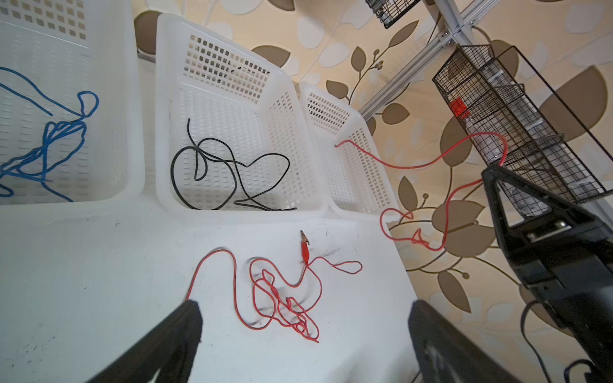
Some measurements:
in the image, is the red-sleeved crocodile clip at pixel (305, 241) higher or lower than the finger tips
higher

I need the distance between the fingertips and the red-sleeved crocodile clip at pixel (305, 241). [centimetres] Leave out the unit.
35.7

